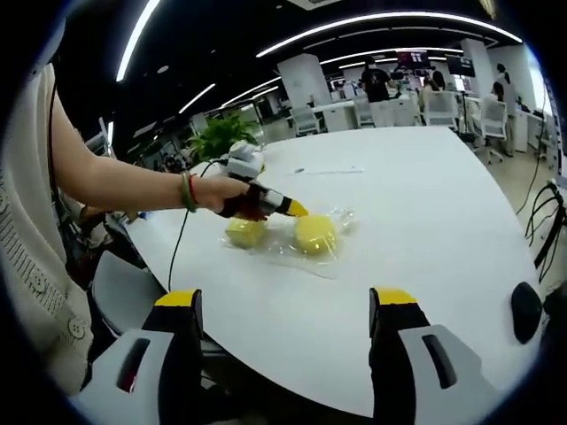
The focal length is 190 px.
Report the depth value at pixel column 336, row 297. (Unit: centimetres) The camera is 24.7 cm from pixel column 336, row 297.
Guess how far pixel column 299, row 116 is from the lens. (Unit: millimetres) It's 3316 mm away.
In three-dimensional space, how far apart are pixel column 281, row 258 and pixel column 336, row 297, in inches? Around 5.5 in.
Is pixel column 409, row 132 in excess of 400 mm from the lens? Yes
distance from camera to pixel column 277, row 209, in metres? Somewhere near 0.365 m.
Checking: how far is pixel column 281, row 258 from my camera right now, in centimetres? Pixel column 281, row 258 sits about 35.6 cm away.
